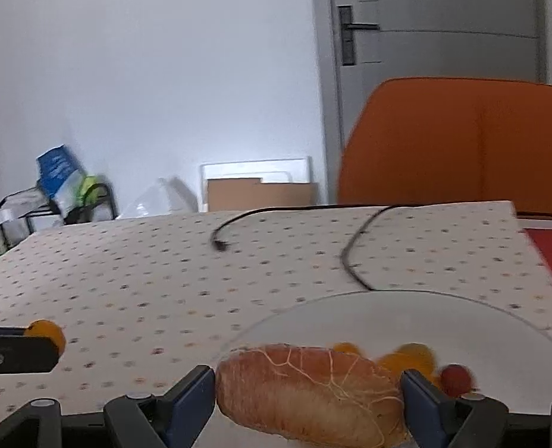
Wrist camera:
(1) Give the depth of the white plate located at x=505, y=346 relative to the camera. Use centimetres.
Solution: In this image, the depth of the white plate located at x=505, y=346 is roughly 22.9 centimetres.
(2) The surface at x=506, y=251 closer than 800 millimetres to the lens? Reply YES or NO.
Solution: YES
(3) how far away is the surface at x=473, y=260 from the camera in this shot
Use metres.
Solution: Seen from the camera, the surface at x=473, y=260 lies at a depth of 0.391 metres.
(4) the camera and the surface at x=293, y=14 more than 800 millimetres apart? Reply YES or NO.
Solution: YES
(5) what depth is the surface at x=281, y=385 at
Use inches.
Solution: The surface at x=281, y=385 appears at a camera distance of 4.9 inches.
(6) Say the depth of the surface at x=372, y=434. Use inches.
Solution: The range from the camera to the surface at x=372, y=434 is 4.5 inches.
